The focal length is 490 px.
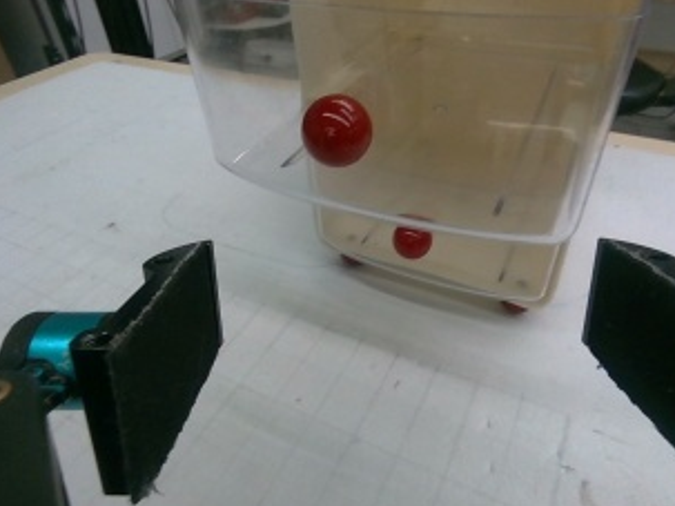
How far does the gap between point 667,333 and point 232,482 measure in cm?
16.2

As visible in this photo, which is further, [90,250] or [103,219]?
[103,219]

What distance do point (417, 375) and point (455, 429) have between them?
0.098 feet

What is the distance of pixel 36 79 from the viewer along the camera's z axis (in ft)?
1.871

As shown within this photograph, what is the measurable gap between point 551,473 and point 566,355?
6.0 centimetres

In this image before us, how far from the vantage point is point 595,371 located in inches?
8.45

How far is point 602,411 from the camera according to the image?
0.199 m

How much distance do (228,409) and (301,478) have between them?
0.046m

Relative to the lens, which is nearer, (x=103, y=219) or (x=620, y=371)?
(x=620, y=371)

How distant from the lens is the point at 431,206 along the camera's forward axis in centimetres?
14.1

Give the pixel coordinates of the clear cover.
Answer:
(437, 105)

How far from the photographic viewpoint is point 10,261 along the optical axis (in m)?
0.302

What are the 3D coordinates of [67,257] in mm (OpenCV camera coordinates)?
(-166, 3, 302)

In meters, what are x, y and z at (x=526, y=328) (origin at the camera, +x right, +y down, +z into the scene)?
(0.093, 0.037, 0.236)

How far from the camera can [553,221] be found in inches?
5.22

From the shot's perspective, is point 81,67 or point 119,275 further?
point 81,67

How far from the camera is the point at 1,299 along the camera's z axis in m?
0.275

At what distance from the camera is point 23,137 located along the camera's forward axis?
0.444 m
